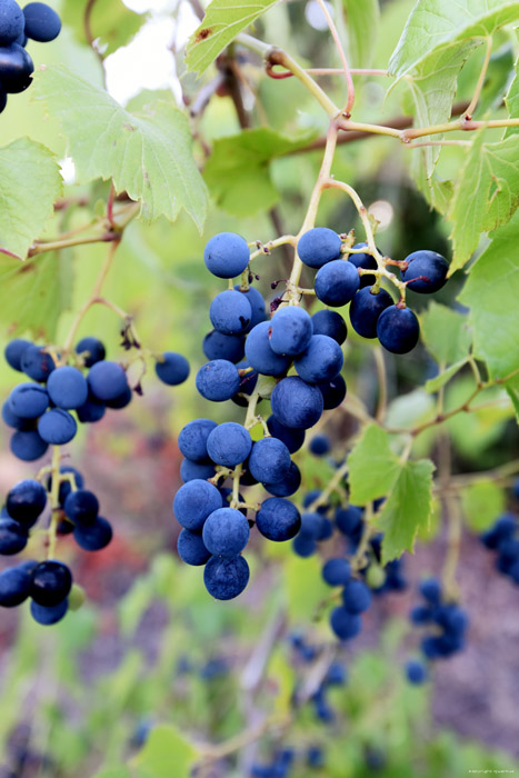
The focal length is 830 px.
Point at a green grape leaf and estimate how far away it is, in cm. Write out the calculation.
Location: (128, 146)
Edge pixels: (39, 77), (206, 208)
Apparent size = √((206 − 39)² + (208 − 77)²) = 212 px
Physical size ≈ 7.4 cm
Distance from the camera = focal length × physical size / apparent size = 830 × 7.4 / 212 = 29.0 cm
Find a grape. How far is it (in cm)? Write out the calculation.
Location: (296, 402)
Edge pixels: (279, 381), (313, 424)
Apparent size = √((313 − 279)² + (424 − 381)²) = 55 px
Physical size ≈ 1.6 cm
Distance from the camera = focal length × physical size / apparent size = 830 × 1.6 / 55 = 24.1 cm
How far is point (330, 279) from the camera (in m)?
0.249
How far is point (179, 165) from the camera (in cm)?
30.1
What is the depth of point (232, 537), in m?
0.238
